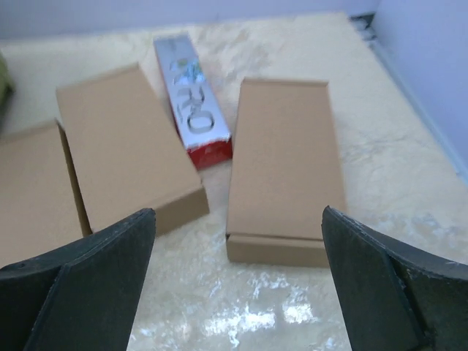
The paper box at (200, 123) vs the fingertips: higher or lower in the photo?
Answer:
higher
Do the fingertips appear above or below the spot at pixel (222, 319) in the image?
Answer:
above
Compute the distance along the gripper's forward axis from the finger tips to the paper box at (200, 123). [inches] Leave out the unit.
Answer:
5.5
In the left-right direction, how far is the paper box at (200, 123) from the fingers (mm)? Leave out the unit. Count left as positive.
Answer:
+37
